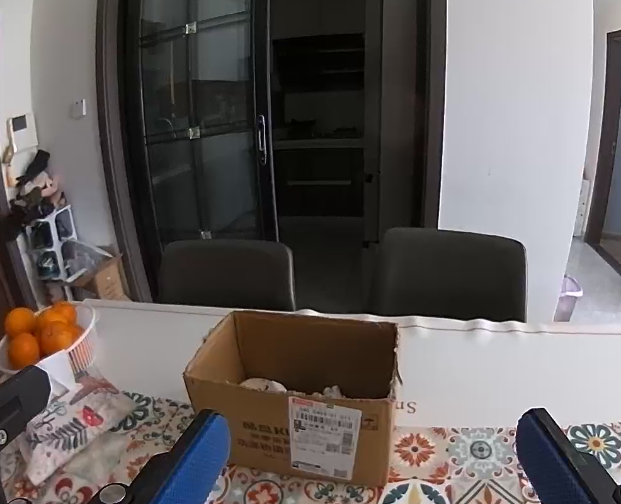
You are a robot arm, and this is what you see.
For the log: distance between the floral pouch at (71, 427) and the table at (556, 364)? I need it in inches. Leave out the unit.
32.4
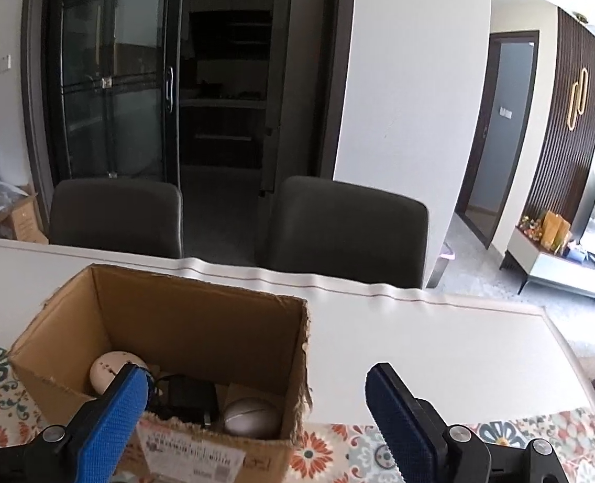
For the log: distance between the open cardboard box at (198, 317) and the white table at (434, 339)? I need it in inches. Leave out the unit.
15.1
